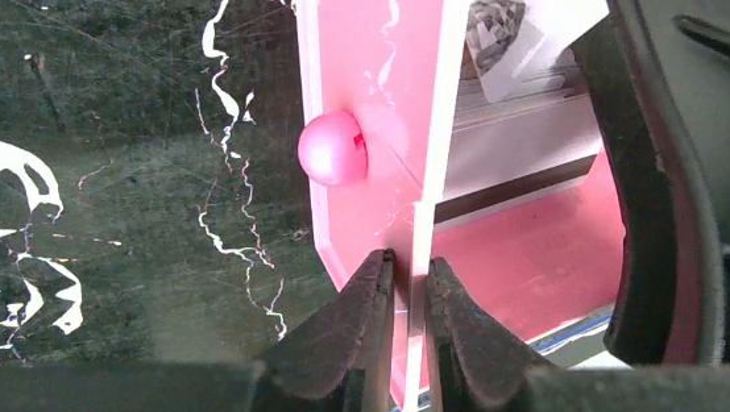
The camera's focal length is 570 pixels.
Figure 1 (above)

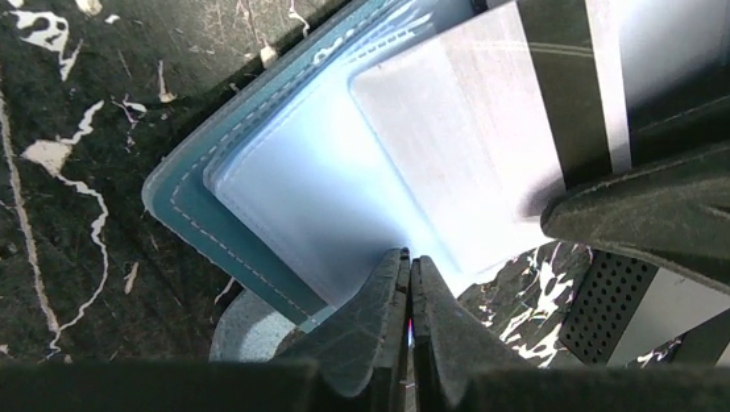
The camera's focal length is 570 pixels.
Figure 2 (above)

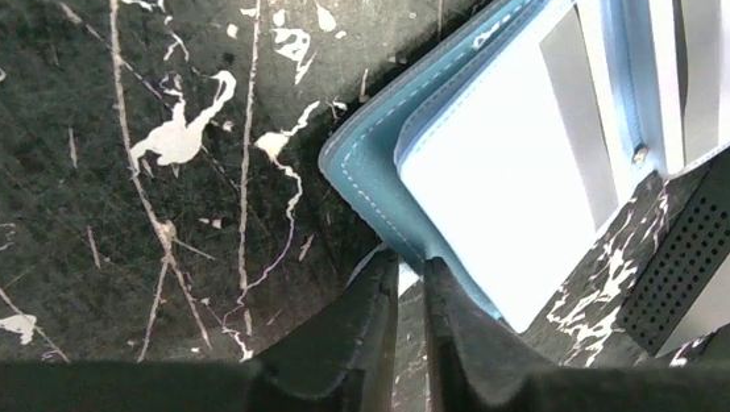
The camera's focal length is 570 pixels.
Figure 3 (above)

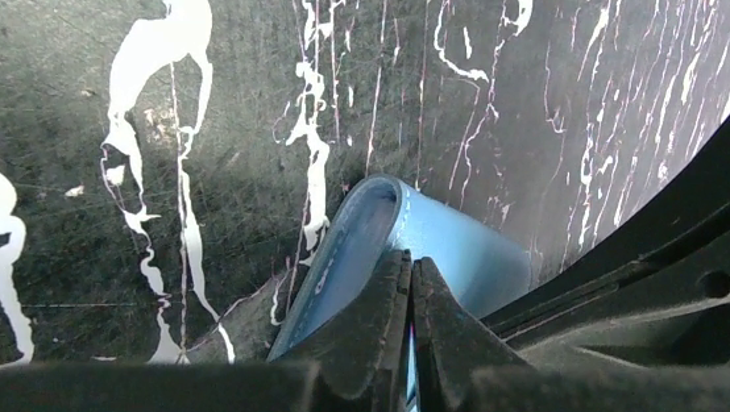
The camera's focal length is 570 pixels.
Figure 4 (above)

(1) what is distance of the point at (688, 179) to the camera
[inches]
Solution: About 6.8 inches
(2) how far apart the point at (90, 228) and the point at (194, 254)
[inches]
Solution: About 0.9 inches
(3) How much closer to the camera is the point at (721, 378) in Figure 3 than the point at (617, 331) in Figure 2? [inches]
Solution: 7.6 inches
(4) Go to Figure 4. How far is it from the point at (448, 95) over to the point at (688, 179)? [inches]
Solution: About 3.2 inches
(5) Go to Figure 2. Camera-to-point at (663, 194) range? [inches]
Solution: About 4.9 inches
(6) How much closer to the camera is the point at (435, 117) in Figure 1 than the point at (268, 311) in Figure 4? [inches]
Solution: 1.9 inches
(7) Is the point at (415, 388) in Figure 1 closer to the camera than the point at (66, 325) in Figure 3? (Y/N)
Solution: N
